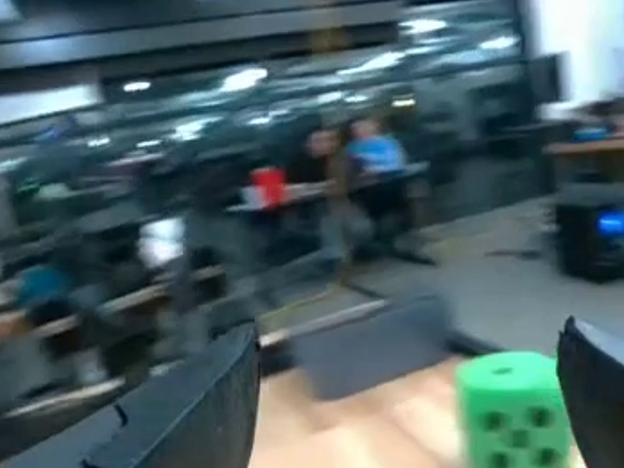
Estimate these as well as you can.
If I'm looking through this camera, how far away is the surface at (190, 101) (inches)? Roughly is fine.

approx. 157 in

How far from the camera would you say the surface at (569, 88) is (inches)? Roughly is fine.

approx. 162 in

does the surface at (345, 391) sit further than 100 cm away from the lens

no

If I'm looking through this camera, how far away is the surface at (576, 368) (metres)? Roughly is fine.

approx. 0.09 m

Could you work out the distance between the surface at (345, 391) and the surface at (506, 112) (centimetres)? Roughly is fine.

approx. 449 cm

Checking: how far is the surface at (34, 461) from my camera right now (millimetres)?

approx. 62 mm

